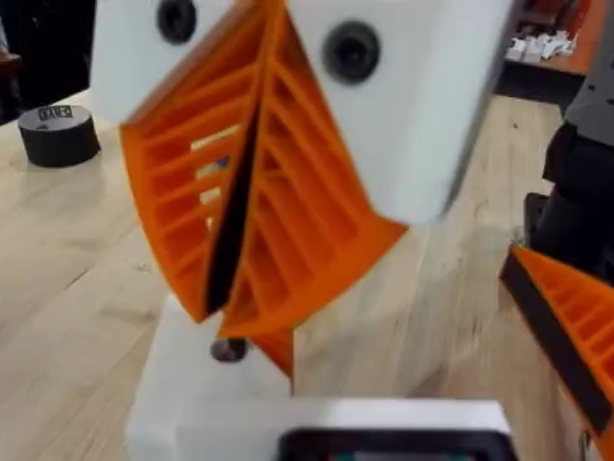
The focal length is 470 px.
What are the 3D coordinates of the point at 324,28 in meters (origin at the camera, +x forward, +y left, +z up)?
(0.098, -0.003, 0.042)

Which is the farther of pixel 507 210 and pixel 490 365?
pixel 507 210

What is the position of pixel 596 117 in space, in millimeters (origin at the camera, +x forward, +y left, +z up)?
(385, -233, 91)

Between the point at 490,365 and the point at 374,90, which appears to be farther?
the point at 490,365

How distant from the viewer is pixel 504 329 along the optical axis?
39.8 centimetres

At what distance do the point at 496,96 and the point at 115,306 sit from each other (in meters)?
0.795

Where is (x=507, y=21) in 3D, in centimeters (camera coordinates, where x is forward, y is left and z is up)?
(8.7, -3.6, 3.8)

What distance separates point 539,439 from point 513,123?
598mm

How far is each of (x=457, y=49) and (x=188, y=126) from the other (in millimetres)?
74

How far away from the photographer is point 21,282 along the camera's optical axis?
39.8cm

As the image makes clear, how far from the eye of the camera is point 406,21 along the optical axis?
0.089 m

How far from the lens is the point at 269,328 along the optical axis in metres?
0.133

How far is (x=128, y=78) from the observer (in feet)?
0.407

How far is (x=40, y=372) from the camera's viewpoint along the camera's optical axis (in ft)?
1.069

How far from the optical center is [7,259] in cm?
42.0

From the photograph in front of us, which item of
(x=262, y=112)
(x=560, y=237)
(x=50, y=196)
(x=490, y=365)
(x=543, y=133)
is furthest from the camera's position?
(x=543, y=133)

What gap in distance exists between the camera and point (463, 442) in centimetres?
9.7

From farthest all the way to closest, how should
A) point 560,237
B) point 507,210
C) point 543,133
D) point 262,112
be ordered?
point 543,133 > point 507,210 > point 560,237 > point 262,112

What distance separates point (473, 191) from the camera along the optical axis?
0.591 metres

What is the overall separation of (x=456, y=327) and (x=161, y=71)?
0.344 meters

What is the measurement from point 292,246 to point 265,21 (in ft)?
0.186

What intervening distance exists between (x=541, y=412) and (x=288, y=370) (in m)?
0.276

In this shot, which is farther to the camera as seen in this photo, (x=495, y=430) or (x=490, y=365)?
(x=490, y=365)
